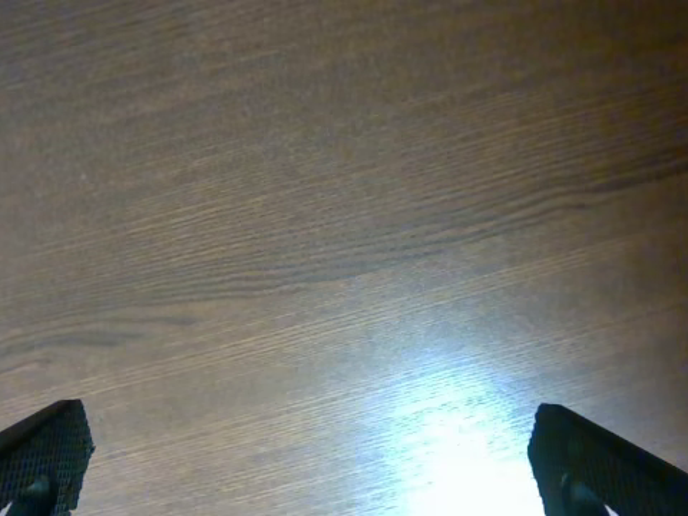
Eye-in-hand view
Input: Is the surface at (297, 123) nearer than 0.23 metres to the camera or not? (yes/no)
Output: no
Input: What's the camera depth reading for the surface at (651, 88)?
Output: 0.321 metres
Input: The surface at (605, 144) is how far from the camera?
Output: 0.321 metres
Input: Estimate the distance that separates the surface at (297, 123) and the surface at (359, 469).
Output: 0.236 metres
